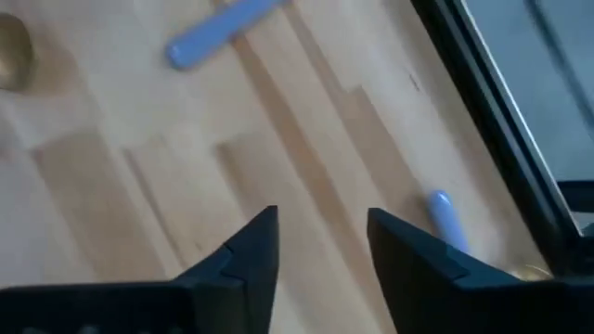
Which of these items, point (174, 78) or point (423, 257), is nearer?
point (423, 257)

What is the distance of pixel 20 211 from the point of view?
16.9cm

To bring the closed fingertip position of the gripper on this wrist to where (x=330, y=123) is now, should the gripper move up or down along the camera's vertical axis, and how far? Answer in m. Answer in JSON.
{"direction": "up", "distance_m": 0.049}

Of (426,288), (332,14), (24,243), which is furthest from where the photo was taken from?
(332,14)

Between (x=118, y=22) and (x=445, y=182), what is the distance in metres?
0.246

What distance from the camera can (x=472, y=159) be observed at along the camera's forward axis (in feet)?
0.751

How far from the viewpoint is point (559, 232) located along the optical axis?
0.220 metres

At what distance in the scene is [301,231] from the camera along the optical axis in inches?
7.84

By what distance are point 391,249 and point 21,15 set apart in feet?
0.786

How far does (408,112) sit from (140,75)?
0.184 metres

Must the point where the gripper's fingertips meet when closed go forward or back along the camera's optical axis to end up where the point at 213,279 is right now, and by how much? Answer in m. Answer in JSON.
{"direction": "back", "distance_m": 0.053}

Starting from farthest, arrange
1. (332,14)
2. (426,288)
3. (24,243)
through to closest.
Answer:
1. (332,14)
2. (24,243)
3. (426,288)

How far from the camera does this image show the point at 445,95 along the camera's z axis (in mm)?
229

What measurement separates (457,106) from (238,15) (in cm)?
17.3

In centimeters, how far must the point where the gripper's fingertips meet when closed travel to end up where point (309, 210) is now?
9.3

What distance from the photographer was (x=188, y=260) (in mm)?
184

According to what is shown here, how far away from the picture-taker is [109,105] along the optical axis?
0.598ft

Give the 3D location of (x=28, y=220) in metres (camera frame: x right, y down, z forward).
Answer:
(-0.156, 0.030, 0.169)

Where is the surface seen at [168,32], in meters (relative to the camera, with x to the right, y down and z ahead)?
(-0.087, -0.087, 0.192)

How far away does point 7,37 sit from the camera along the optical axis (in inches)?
6.30

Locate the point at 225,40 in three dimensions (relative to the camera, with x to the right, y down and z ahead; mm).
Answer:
(-52, -85, 199)

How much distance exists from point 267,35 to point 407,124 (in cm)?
11.8

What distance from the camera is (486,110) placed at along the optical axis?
0.223 metres

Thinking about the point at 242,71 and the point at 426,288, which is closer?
the point at 426,288

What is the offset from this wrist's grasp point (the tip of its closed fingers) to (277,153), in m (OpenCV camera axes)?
(-0.028, -0.028, 0.091)

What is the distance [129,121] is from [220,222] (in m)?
0.084
